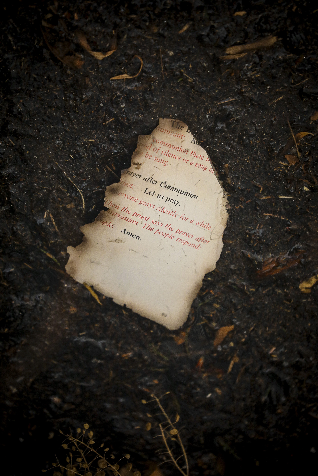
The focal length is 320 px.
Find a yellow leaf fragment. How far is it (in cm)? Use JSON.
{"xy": [252, 45], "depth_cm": 16.5}
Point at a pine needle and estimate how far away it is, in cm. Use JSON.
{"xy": [70, 180], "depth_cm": 17.3}
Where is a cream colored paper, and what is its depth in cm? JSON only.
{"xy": [155, 229], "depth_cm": 17.3}
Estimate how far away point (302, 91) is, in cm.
16.7
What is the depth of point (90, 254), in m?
0.171
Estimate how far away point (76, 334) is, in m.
0.165
